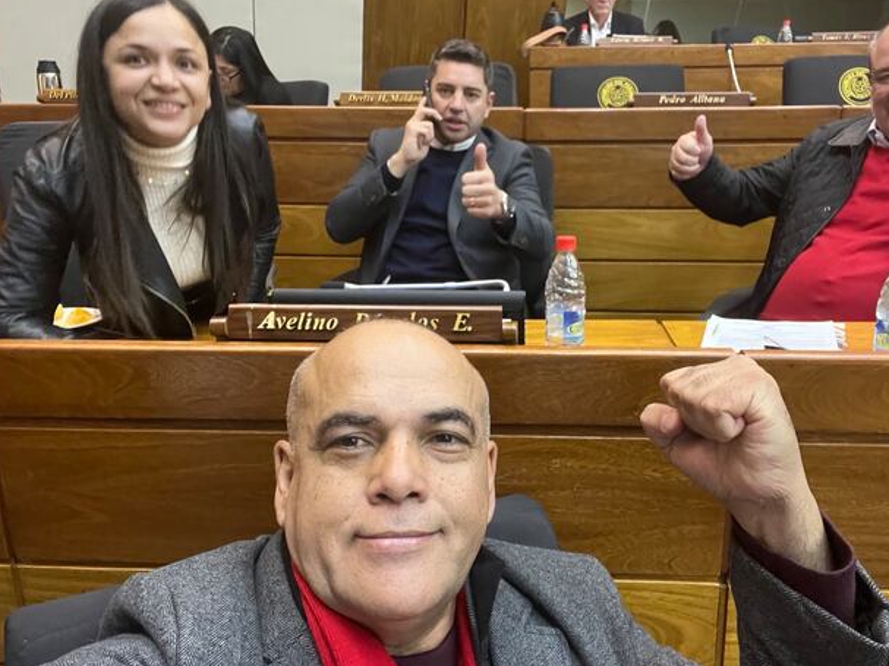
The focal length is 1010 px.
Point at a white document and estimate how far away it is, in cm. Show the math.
Position in the image: (771, 334)
Edge pixels: (703, 333), (842, 337)
Size in pixels = sqrt((842 - 703)^2 + (337 - 333)^2) = 139 px
True size: about 21.1 cm
Depth = focal length * true size / size in pixels = 1010 * 21.1 / 139 = 153.3 cm
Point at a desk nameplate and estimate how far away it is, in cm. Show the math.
Position in the image: (356, 313)
Edge pixels: (210, 322), (514, 325)
Size in pixels = sqrt((514 - 210)^2 + (325 - 322)^2) = 304 px
True size: about 41.4 cm
Depth = focal length * true size / size in pixels = 1010 * 41.4 / 304 = 137.5 cm
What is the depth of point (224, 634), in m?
0.983
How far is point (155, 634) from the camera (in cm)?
95.6
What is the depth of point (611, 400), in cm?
136.3
